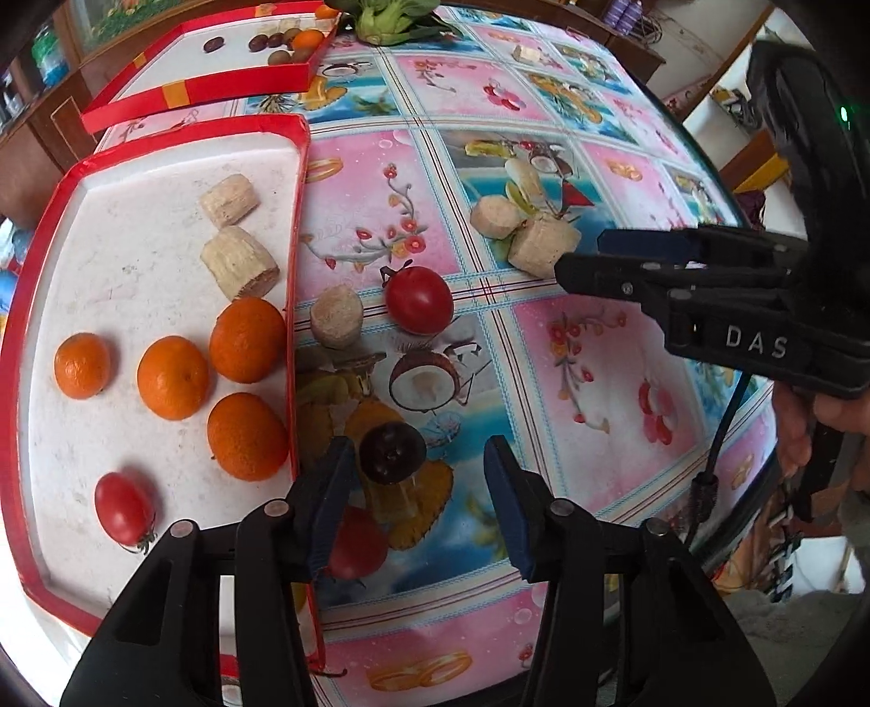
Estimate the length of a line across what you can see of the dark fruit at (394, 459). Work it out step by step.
Real size ~ 2.4 cm
Edge pixels: (379, 425), (403, 479)
Size in pixels = sqrt((403 - 379)**2 + (479 - 425)**2) = 59 px
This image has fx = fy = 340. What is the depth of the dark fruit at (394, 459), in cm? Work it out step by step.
Distance = focal length * real size / size in pixels = 340 * 2.4 / 59 = 13.8 cm
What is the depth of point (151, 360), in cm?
10.6
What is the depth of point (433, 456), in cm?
15.2
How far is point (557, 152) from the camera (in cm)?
22.8
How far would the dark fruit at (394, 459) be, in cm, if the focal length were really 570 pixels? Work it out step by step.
Distance = focal length * real size / size in pixels = 570 * 2.4 / 59 = 23.2 cm
